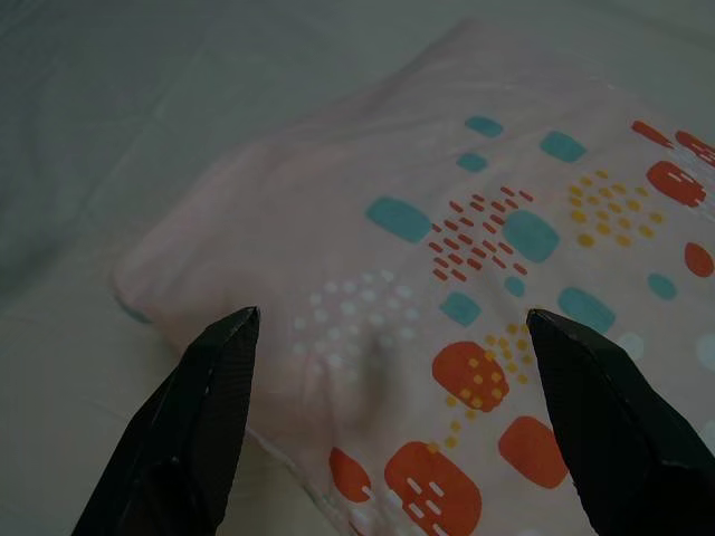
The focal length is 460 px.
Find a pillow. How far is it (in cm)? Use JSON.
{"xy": [493, 184], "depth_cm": 27.3}
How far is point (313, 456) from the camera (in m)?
0.242
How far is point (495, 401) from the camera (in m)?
0.220
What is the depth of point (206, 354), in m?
0.085
